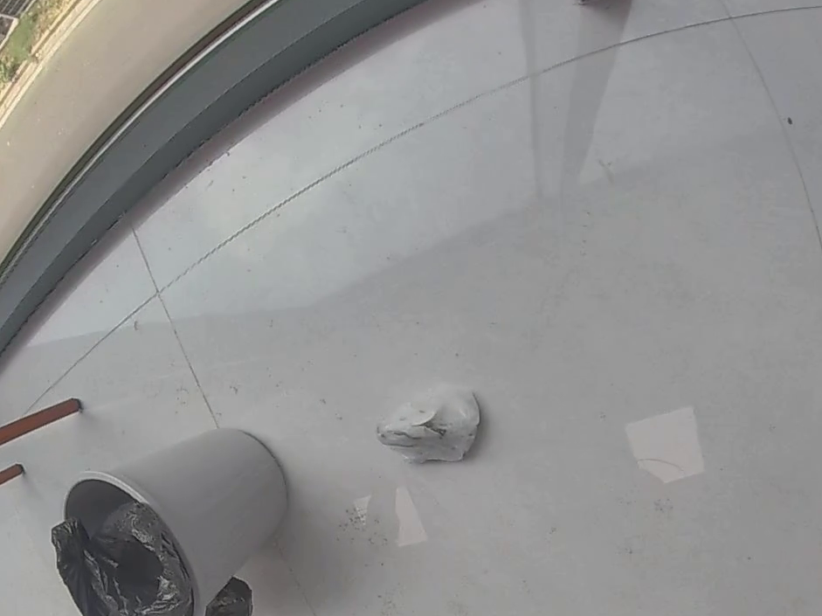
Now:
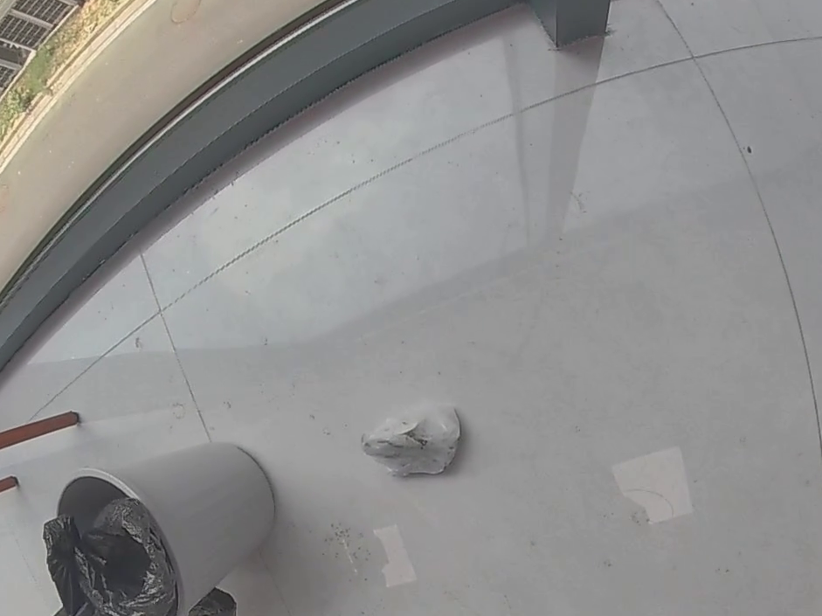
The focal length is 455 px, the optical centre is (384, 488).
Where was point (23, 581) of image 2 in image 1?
[33, 566]
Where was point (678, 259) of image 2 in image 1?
[711, 237]
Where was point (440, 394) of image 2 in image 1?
[458, 377]
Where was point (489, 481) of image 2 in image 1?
[509, 467]
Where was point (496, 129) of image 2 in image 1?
[516, 91]
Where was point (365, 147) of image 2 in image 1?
[371, 111]
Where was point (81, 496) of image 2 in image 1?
[88, 498]
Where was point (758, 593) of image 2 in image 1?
[778, 581]
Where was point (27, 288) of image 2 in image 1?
[18, 274]
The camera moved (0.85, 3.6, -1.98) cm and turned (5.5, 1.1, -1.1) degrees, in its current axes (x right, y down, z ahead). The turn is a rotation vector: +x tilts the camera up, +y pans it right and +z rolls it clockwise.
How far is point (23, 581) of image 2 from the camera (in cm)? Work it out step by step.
Same point in image 1: (33, 566)
Lens distortion: too large to triangulate
Estimated depth ≈ 100.2 cm
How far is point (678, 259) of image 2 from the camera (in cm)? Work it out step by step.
Same point in image 1: (711, 237)
Lens distortion: too large to triangulate
Estimated depth ≈ 39.8 cm
